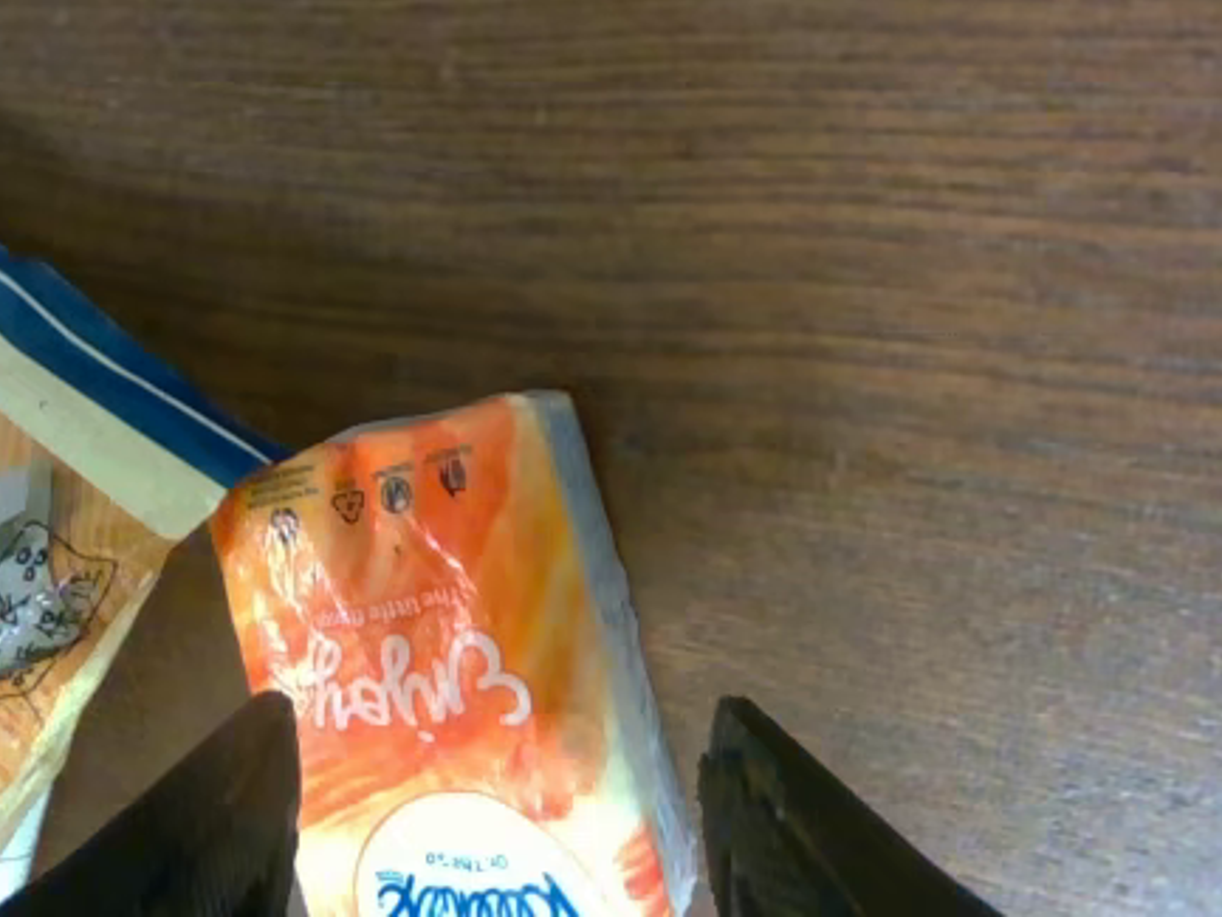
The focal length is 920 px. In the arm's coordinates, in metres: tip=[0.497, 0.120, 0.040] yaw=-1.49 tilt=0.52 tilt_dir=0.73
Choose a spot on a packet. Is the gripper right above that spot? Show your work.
Packet: at (413, 545)
Spot straight below the gripper: (546, 684)
Gap right in the picture ≈ -0.017 m
Gap up in the picture ≈ 0.016 m
Picture right, in the arm's axes = (cos(yaw), sin(yaw)) = (cos(-1.49), sin(-1.49)) = (0.081, -0.997)
Picture up, in the arm's axes = (-sin(yaw), cos(yaw)) = (0.997, 0.081)
Move = gap right * picture right + gap up * picture up = -0.017 * (0.081, -0.997) + 0.016 * (0.997, 0.081) = (0.015, 0.018) m
New position = tip + move = (0.497, 0.120) + (0.015, 0.018) = (0.512, 0.138) m
Length of the move = sqrt(0.015^2 + 0.018^2) = 0.023 m
Lined up (within 0.02 m)? 0.023 >= 0.02, so no
